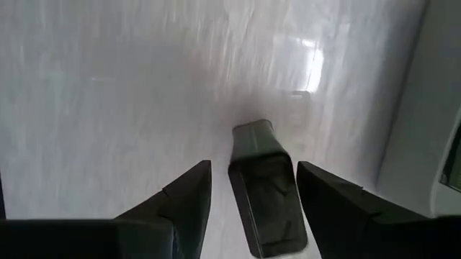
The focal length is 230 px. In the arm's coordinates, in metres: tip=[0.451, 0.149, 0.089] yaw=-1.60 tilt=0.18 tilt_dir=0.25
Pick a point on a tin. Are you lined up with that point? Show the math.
Tin: pixel (265, 189)
Where the gripper would land: (254, 170)
Offset right in the image ≈ 0.005 m
Offset up in the image ≈ -0.008 m
Image right, in the arm's axes = (cos(yaw), sin(yaw)) = (cos(-1.60), sin(-1.60)) = (-0.029, -1.000)
Image up, in the arm's axes = (-sin(yaw), cos(yaw)) = (1.000, -0.029)
Move = offset right × image right + offset up × image up = 0.005 × (-0.029, -1.000) + (-0.008) × (1.000, -0.029) = (-0.008, -0.005) m
Target = tip + move = (0.451, 0.149) + (-0.008, -0.005) = (0.443, 0.144) m
Length of the move = √((-0.008)² + (-0.005)²) = 0.009 m
Lined up (within 0.02 m)? 0.009 < 0.02, so yes
